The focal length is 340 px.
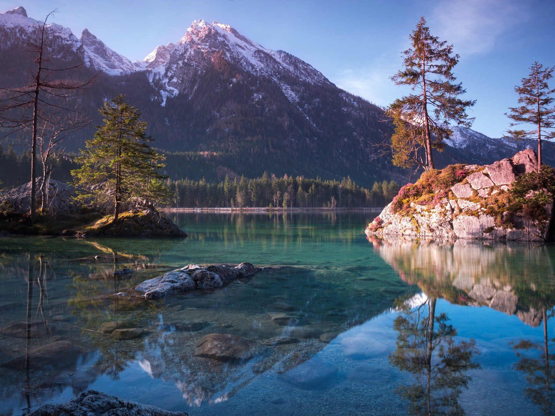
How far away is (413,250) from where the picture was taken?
64.6 feet

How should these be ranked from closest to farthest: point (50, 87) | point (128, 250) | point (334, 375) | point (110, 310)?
point (334, 375)
point (110, 310)
point (128, 250)
point (50, 87)

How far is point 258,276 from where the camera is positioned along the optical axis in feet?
41.6

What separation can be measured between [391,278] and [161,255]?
11365 mm

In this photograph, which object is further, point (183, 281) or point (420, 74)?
point (420, 74)

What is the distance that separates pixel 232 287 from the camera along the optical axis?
1097 cm

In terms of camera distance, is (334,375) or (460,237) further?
(460,237)

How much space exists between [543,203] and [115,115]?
1258 inches

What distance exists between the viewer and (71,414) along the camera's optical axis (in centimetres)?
299

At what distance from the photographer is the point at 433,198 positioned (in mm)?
28653

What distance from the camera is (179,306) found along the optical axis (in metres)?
8.84

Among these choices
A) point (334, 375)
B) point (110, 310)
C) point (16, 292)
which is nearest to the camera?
point (334, 375)

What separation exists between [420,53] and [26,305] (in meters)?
32.2

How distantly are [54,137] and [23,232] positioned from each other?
351 inches

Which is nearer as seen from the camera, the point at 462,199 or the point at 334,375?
the point at 334,375

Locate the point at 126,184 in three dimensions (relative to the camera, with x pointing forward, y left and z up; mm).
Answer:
(27804, 12298, 1941)

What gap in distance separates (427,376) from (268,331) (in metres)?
3.09

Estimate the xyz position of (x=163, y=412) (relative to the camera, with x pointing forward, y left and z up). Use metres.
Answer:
(3.50, 1.17, -2.10)

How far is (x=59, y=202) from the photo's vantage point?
3118 centimetres

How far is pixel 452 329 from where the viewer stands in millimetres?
7054

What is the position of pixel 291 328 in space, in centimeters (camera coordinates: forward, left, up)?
(719, -29, -253)

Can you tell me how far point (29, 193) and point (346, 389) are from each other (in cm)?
3380

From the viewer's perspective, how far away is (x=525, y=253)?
705 inches
